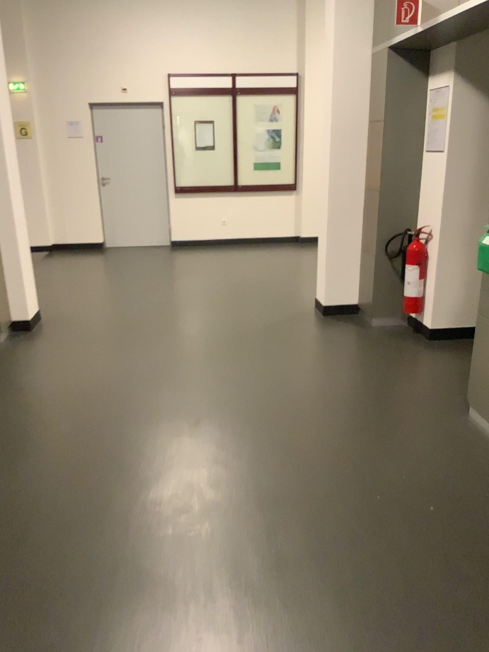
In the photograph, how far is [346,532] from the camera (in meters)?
2.11

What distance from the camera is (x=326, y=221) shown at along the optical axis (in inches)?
181

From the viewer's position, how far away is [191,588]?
186 centimetres

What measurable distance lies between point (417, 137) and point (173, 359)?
242 cm

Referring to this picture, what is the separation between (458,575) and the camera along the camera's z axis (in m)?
1.90

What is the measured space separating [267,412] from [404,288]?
68.7 inches

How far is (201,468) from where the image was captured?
256 centimetres

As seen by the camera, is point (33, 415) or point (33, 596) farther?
point (33, 415)

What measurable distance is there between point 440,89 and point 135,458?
3226 mm

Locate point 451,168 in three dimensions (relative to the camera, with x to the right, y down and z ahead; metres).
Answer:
(1.43, -1.04, 3.75)

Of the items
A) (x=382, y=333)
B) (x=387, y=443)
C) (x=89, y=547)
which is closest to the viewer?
(x=89, y=547)

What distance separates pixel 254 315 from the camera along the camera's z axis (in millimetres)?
4766

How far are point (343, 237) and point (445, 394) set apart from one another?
5.71 feet

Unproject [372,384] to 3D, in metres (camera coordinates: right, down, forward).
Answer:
(0.80, 0.41, 3.41)

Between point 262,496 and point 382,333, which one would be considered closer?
point 262,496

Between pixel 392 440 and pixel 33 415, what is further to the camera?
pixel 33 415

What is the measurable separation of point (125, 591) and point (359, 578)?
2.64ft

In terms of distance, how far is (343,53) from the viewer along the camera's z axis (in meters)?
4.19

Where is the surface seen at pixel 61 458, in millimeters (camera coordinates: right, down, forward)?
(-885, 678, 2648)

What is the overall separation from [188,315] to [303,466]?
2.47 m

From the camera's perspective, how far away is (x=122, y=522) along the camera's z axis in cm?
219

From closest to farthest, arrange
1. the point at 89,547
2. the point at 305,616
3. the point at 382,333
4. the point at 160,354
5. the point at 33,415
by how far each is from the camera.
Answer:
the point at 305,616
the point at 89,547
the point at 33,415
the point at 160,354
the point at 382,333

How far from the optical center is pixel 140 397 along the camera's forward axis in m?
3.29
